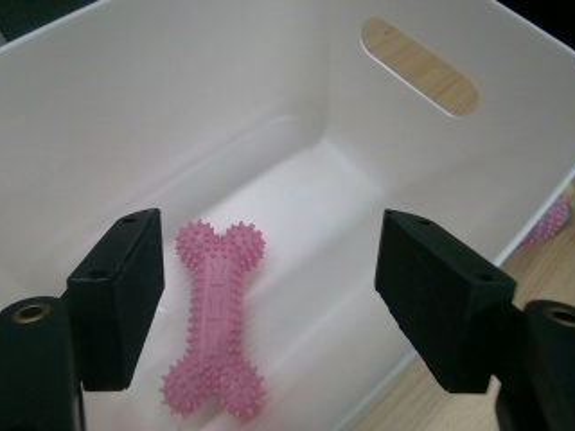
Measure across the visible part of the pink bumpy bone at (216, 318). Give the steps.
Actual size: about 9.2 cm
Edge pixels: (212, 394), (222, 236)
Size in the image = sqrt((222 - 212)^2 + (394 - 236)^2) = 158 px
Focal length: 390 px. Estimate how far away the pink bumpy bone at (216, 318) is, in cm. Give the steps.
Distance from the camera = focal length * actual size / size in the image = 390 * 9.2 / 158 = 22.7 cm
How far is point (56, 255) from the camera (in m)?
0.254
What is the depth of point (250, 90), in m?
0.282
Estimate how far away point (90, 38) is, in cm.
18.1
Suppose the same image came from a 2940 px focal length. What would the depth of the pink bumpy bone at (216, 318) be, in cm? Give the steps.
Distance from the camera = focal length * actual size / size in the image = 2940 * 9.2 / 158 = 171.2 cm
